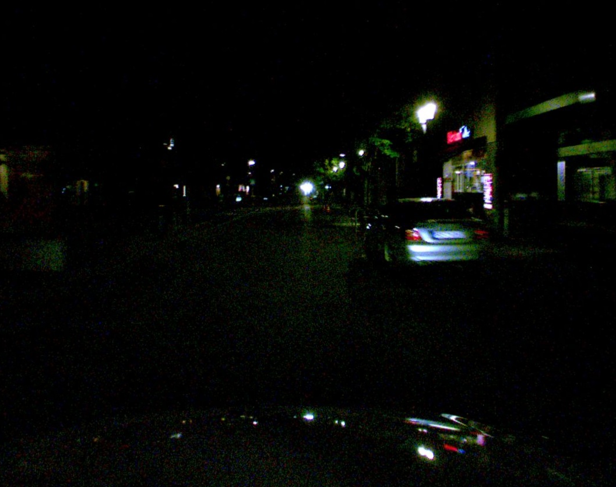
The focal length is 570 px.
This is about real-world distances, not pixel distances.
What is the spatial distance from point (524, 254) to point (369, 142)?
10.9 metres

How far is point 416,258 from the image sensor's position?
33.5 ft

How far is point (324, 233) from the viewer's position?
824 inches

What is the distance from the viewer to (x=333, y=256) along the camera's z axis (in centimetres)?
1359

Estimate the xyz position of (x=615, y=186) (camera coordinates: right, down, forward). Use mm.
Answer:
(6951, -1287, 13260)

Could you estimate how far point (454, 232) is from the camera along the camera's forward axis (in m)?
10.1

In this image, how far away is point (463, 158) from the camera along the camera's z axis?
24325 mm

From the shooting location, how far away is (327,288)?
9.14 m

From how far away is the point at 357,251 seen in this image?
15.0 metres

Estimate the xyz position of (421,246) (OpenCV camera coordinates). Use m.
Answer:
(1.97, 0.05, 10.08)

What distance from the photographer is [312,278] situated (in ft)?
33.4

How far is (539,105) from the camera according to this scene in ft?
53.3

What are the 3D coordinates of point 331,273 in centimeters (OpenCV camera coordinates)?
(44, 55, 1077)
